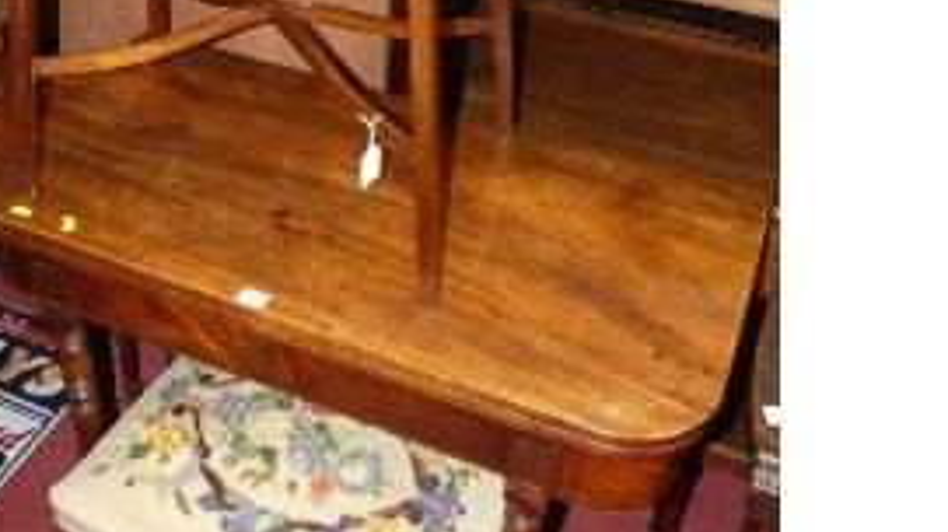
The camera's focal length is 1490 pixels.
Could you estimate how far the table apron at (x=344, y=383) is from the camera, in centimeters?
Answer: Depth: 155.3 cm.
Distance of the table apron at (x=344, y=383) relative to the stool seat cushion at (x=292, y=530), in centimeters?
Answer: About 28.7 cm.
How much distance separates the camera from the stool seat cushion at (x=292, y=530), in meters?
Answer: The stool seat cushion at (x=292, y=530) sits about 1.749 m away.
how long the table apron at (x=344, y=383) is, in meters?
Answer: Around 0.733 m, longest side.
